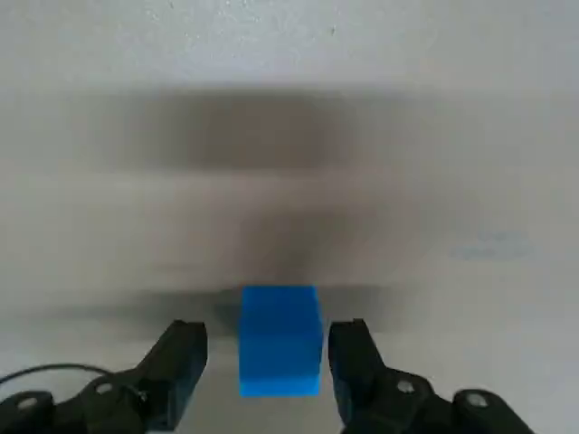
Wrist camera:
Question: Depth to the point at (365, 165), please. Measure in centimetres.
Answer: 15.1 cm

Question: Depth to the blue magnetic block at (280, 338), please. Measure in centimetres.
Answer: 13.8 cm

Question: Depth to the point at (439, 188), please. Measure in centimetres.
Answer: 15.8 cm

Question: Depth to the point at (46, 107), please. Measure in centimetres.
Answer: 13.3 cm

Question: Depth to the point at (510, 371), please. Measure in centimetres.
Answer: 20.7 cm

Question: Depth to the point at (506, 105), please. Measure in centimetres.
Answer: 14.5 cm

